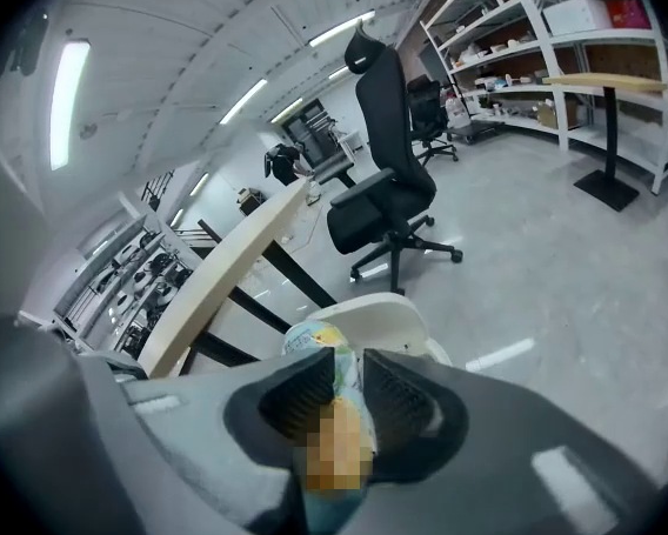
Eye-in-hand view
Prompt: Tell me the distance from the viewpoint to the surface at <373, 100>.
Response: about 1.9 ft

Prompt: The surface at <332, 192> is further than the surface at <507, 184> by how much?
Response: about 7.9 ft

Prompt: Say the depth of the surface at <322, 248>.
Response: about 5.9 ft

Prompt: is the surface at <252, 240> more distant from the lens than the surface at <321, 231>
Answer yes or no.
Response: no

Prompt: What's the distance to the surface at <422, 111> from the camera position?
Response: about 4.9 ft

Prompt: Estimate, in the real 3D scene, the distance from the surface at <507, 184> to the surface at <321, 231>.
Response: about 6.2 ft

